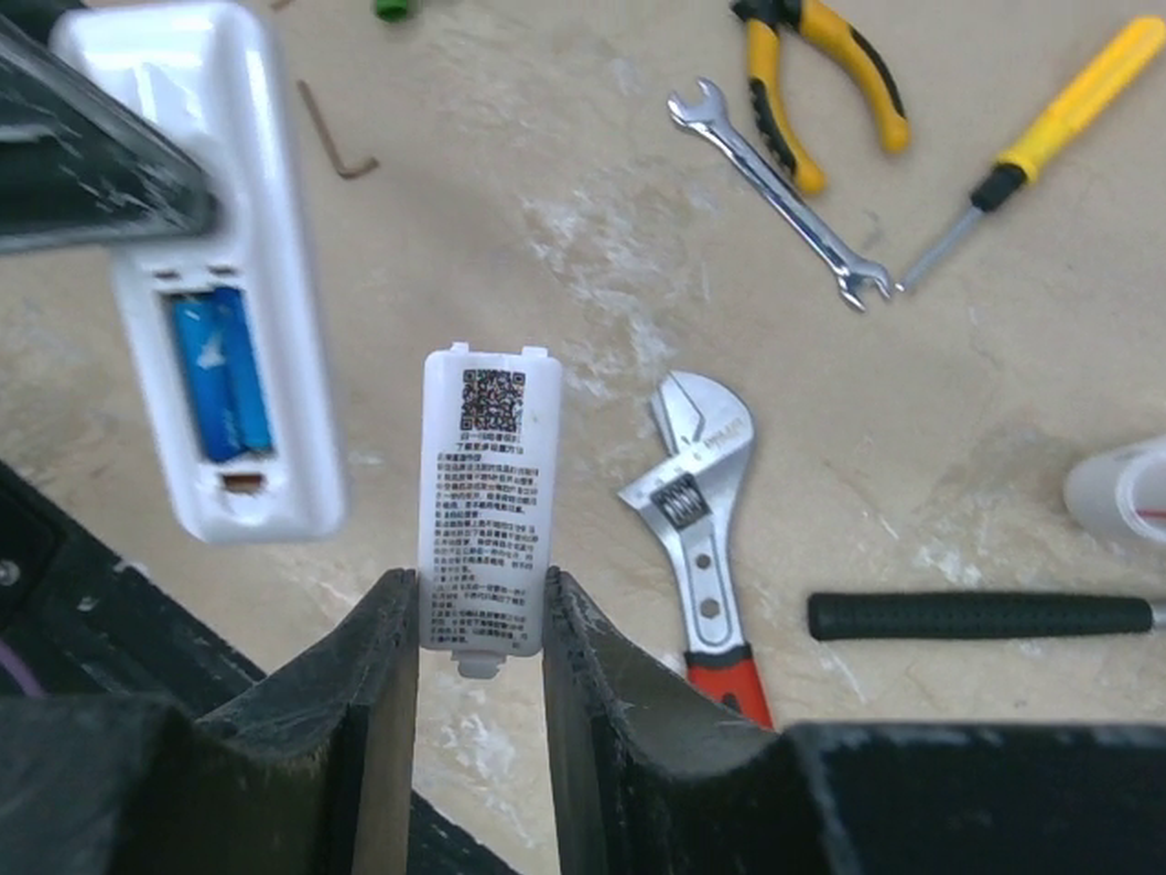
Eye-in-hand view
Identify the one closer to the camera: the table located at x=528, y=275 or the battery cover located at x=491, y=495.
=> battery cover
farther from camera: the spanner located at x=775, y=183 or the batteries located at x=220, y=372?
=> spanner
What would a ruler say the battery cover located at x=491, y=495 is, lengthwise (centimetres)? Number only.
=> 6.1
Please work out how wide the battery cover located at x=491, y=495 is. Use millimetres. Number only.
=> 23
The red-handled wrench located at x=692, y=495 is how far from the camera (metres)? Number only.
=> 0.351
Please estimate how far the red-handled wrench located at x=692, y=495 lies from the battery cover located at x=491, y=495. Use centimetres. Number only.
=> 23.0
